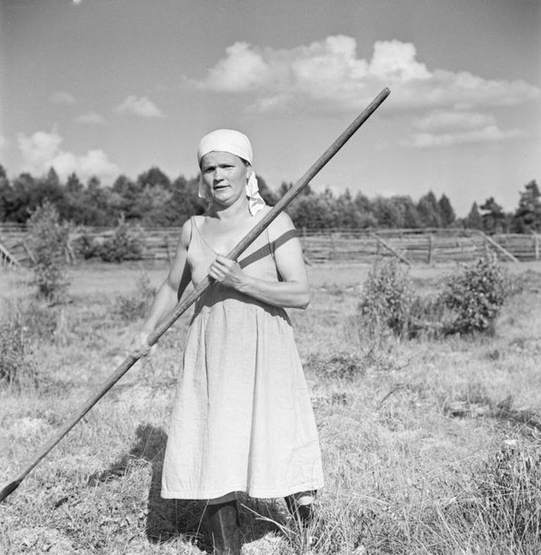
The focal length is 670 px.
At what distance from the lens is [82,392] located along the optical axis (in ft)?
16.8

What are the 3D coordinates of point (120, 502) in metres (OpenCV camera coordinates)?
(-0.68, 1.02, 3.04)

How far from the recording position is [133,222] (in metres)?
31.0

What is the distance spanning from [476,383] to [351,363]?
0.97 meters

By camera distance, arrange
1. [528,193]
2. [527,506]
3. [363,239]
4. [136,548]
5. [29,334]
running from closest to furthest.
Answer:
[527,506]
[136,548]
[29,334]
[363,239]
[528,193]

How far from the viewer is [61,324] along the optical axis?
25.0ft

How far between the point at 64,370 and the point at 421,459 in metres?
3.59

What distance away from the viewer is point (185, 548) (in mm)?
2727

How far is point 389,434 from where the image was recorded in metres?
3.80

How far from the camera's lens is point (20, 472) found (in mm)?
2529

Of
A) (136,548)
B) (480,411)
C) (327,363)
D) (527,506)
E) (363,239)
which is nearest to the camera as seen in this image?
(527,506)

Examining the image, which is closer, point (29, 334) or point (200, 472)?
point (200, 472)

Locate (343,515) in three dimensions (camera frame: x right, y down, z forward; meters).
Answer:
(0.28, 0.90, 2.54)

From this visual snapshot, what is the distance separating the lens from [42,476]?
333 centimetres

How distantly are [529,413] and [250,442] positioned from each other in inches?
97.6

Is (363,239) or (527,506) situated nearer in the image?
(527,506)

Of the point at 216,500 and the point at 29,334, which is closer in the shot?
the point at 216,500

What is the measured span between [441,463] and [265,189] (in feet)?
103

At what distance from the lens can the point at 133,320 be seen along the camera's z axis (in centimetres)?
871

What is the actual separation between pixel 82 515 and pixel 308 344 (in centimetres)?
391

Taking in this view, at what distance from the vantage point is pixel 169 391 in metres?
4.98

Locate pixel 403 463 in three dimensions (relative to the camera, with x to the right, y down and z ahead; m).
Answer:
(0.65, 0.91, 3.28)

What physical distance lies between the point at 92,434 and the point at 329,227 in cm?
3571
